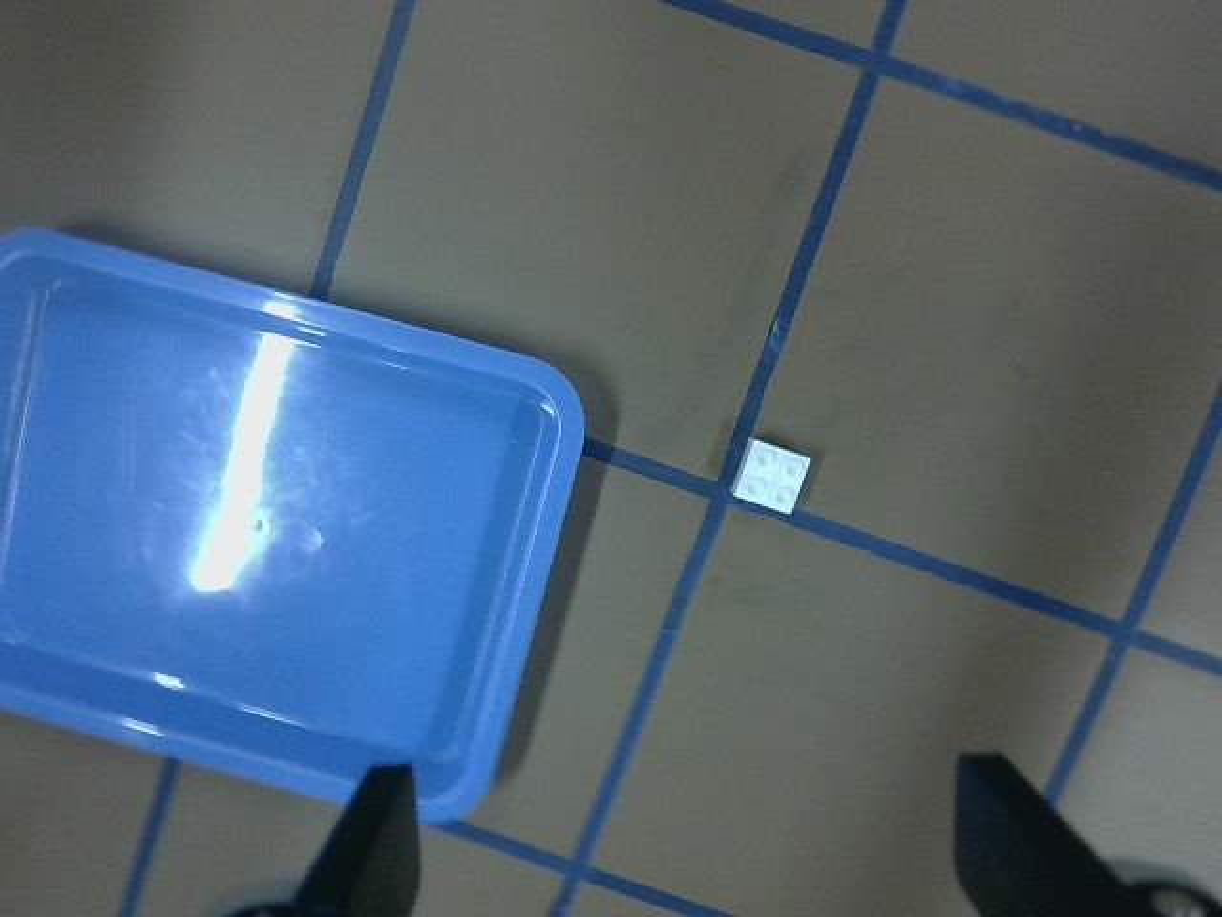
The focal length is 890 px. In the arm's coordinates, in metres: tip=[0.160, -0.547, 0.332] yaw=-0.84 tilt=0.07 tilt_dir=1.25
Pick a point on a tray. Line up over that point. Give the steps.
Tray: pixel (281, 507)
Spot straight below the gripper: (658, 528)
Error right in the picture ≈ -0.213 m
Error up in the picture ≈ 0.017 m
Picture right, in the arm's axes = (cos(yaw), sin(yaw)) = (cos(-0.84), sin(-0.84)) = (0.667, -0.745)
Picture up, in the arm's axes = (-sin(yaw), cos(yaw)) = (0.745, 0.667)
Move = error right × picture right + error up × picture up = -0.213 × (0.667, -0.745) + 0.017 × (0.745, 0.667) = (-0.129, 0.170) m
New position = tip + move = (0.160, -0.547) + (-0.129, 0.170) = (0.031, -0.377) m
Distance to move = √((-0.129)² + 0.170²) = 0.213 m
Lined up to begin with (within 0.02 m)? 0.213 ≥ 0.02, so no
